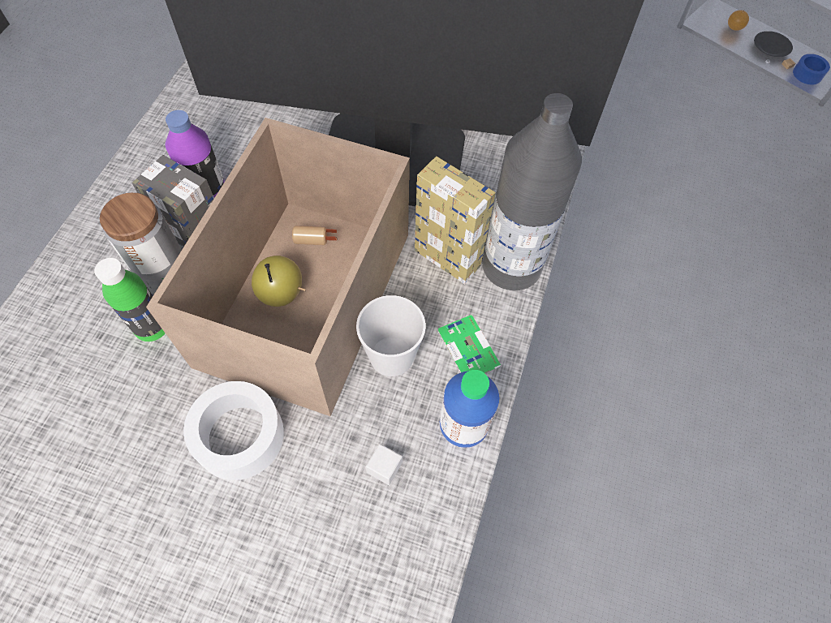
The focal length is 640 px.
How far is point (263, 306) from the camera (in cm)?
89.0
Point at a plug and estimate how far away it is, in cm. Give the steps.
Position in the image: (312, 235)
Edge pixels: (292, 234), (330, 236)
Size in the image = sqrt((330 - 292)^2 + (236 - 234)^2) = 38 px
True size: about 5.5 cm
Distance from the camera = focal length * true size / size in the image = 640 * 5.5 / 38 = 92.6 cm
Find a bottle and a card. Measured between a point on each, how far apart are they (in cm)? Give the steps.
Bottle: at (128, 298), depth: about 77.2 cm
Card: at (468, 345), depth: about 87.0 cm
Difference in the image plane: about 42.5 cm
Depth difference = 87.0 - 77.2 = 9.8 cm
Total distance = sqrt(difference in the image plane^2 + depth difference^2) = sqrt(42.5^2 + 9.8^2) = 43.6 cm
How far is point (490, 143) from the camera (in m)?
1.044
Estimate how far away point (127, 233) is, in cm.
77.3
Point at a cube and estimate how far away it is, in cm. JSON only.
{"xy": [384, 464], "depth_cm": 75.9}
